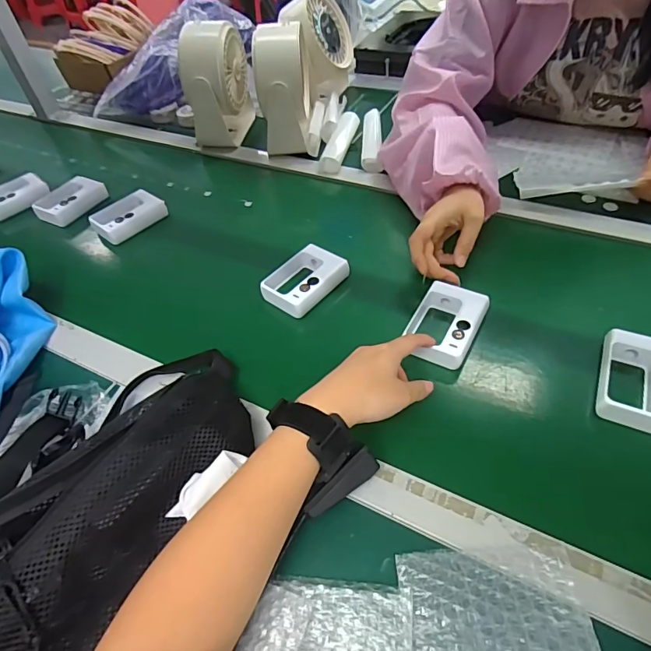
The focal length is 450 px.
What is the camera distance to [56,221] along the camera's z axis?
0.67 metres

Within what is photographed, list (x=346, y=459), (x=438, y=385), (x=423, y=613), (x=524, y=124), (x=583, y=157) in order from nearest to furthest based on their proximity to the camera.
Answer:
(x=423, y=613)
(x=346, y=459)
(x=438, y=385)
(x=583, y=157)
(x=524, y=124)

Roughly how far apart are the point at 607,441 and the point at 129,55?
1.02 m

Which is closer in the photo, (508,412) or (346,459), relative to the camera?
(346,459)

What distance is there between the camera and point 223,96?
2.371 feet

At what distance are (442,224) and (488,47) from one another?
1.022 ft

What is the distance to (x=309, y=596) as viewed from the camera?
32.5 centimetres

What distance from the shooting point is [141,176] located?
759 mm

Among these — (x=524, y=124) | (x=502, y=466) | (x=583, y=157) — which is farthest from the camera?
(x=524, y=124)

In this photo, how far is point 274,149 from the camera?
735mm

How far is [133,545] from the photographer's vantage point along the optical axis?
0.34 metres

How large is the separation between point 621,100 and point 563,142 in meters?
0.09

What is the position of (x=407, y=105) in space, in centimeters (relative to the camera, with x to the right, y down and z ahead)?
(12.2, -32.6, 66.6)

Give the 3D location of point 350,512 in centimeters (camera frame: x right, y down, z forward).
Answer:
(2.0, 15.3, 37.0)

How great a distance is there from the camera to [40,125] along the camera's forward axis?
0.96m

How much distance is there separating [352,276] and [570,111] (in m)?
0.47

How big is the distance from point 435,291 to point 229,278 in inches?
10.77

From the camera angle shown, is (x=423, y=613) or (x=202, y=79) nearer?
(x=423, y=613)

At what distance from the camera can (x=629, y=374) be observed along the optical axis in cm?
44.8

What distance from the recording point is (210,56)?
687 millimetres

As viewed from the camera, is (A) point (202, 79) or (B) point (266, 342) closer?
(B) point (266, 342)

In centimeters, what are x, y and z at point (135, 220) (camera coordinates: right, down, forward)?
(-27.4, -15.1, 64.8)

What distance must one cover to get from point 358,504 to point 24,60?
3.292ft
